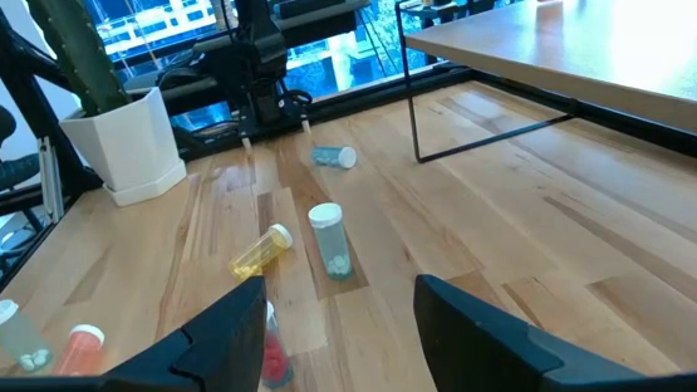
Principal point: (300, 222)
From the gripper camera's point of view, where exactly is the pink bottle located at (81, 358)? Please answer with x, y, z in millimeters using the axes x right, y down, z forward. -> -181, 109, 319
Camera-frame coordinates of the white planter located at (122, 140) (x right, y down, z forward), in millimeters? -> -256, -111, 555
